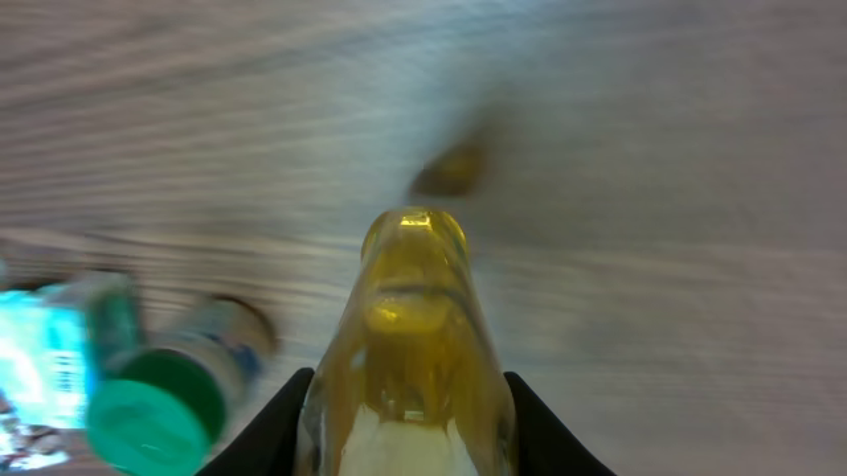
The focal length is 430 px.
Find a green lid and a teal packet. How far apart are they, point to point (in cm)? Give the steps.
Green lid: pixel (156, 415), depth: about 20.5 cm
Teal packet: pixel (69, 323), depth: about 23.7 cm
Gap across the image: about 7.9 cm
Depth gap = 23.7 - 20.5 = 3.2 cm
Straight-line distance = sqrt(gap across the image^2 + depth gap^2) = sqrt(7.9^2 + 3.2^2) = 8.5 cm
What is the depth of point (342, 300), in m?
0.267
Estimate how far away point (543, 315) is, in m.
0.253
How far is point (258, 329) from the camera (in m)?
0.266
